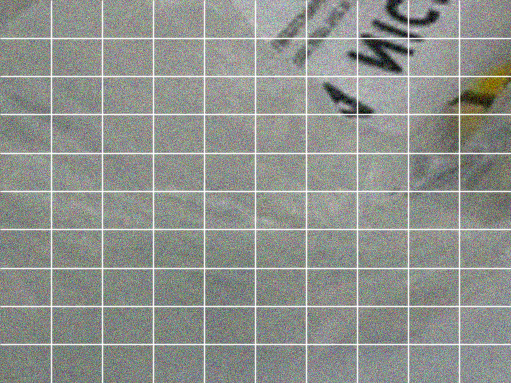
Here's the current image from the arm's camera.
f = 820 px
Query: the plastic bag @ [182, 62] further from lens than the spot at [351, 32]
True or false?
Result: false
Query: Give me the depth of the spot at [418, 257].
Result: 140 mm
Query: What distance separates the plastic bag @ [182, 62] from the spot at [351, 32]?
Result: 103 mm
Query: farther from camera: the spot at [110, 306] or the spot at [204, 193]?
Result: the spot at [204, 193]
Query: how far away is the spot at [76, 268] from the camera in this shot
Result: 99 mm
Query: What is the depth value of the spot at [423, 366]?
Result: 166 mm
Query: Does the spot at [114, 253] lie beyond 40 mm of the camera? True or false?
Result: true
